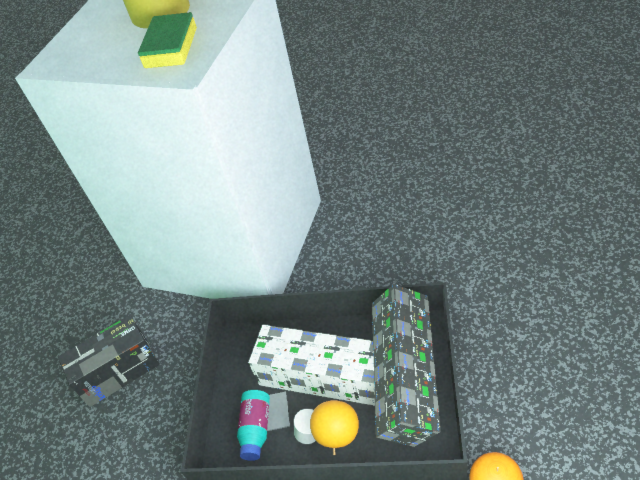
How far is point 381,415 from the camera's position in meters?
0.904

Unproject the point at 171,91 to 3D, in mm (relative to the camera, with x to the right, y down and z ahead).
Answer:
(-188, -188, 824)

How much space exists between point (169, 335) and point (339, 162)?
514mm

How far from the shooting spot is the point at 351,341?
1.014m

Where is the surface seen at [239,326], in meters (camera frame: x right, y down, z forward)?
(-0.143, 0.154, 1.159)

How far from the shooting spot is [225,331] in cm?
115.7

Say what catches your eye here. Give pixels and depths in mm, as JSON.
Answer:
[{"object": "sponge", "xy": [167, 40], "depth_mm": 848}]

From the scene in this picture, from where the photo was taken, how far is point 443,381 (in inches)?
40.49

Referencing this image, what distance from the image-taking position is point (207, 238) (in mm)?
1060

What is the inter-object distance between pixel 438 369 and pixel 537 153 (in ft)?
1.766

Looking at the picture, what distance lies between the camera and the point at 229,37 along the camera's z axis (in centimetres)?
87.7

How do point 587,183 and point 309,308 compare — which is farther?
point 587,183

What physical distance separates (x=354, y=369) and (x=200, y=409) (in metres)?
0.250

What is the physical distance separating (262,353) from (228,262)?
6.72 inches

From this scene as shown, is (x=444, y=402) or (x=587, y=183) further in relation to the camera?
(x=587, y=183)

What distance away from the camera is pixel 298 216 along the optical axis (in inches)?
48.04

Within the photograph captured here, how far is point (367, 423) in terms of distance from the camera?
3.291 ft

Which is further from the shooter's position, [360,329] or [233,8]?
[360,329]
